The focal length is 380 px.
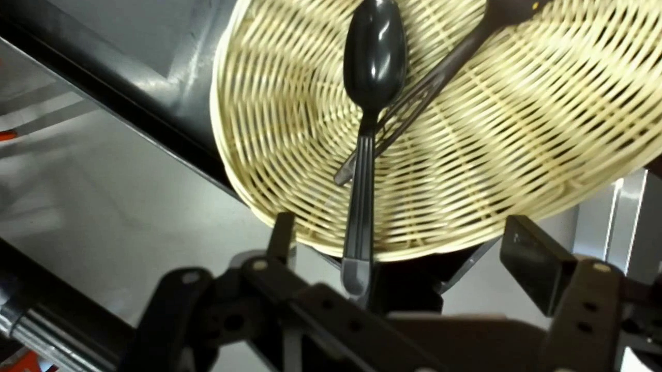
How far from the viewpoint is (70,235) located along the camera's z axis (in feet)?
5.107

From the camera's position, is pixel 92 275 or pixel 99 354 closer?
pixel 99 354

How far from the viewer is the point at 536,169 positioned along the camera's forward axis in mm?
186

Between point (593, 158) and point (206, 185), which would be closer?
point (593, 158)

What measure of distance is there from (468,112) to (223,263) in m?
1.346

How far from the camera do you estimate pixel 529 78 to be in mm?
198

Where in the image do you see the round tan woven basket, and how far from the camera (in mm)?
(269, 118), 221 mm

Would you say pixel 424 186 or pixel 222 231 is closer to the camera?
pixel 424 186

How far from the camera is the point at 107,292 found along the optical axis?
1634 mm

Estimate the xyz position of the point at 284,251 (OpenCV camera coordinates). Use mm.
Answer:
(-16, 21, 125)

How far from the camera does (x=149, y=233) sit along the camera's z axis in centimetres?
145.3

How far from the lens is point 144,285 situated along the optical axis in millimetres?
1564

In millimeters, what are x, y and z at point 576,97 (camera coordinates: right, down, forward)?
(117, -43, 182)

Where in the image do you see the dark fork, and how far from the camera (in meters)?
(450, 63), 0.201 meters

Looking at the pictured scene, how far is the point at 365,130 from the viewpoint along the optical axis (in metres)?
0.216

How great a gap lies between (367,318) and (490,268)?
3.730ft

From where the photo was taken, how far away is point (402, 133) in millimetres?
217

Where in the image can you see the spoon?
[366, 146]

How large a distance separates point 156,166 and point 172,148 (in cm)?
119.9

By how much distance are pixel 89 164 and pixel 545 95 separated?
5.128 ft
